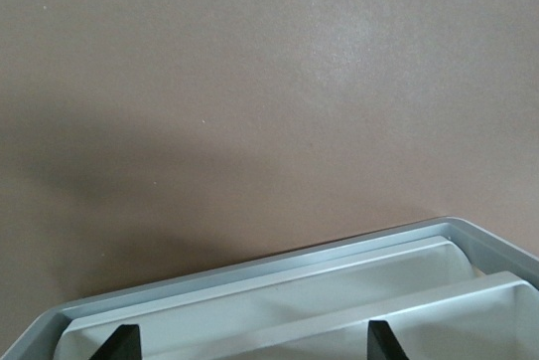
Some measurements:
Q: Horizontal alignment with the drawer fronts located at (288,341) requires moving which way, left or right?
A: right
Q: For alignment with the drawer fronts located at (288,341), how much vertical motion in the tool frame does the gripper need (centimetres)?
A: 0.6 down
